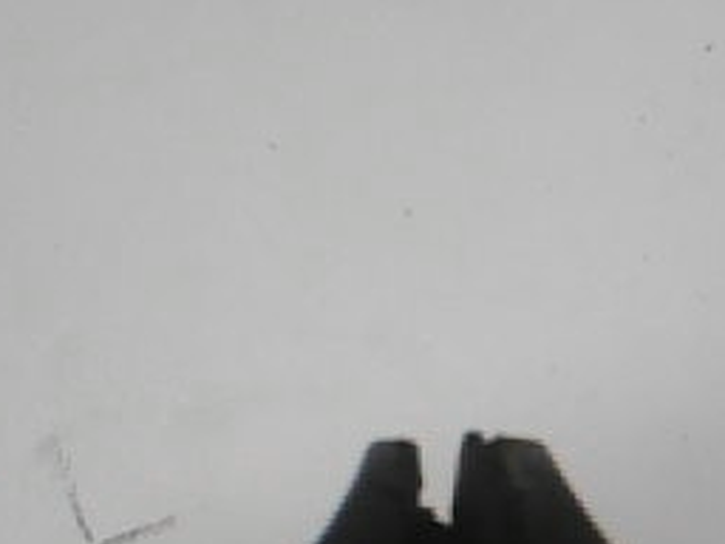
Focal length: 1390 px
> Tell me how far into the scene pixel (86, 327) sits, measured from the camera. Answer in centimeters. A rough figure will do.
33 cm
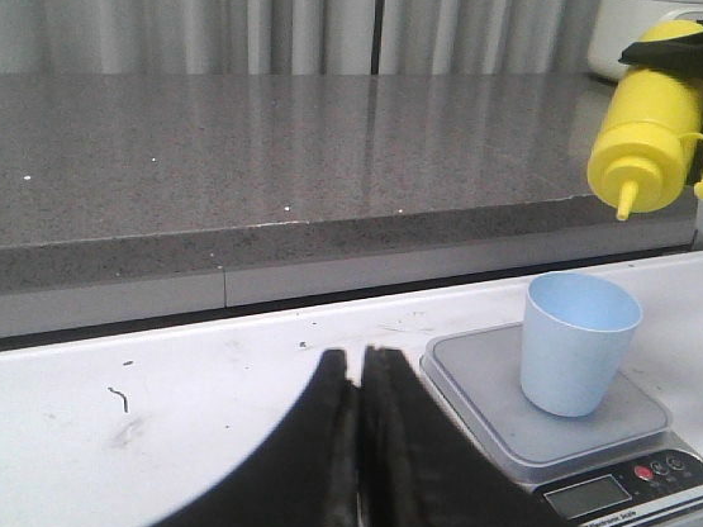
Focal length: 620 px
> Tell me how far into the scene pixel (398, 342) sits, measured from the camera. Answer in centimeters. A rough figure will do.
57 cm
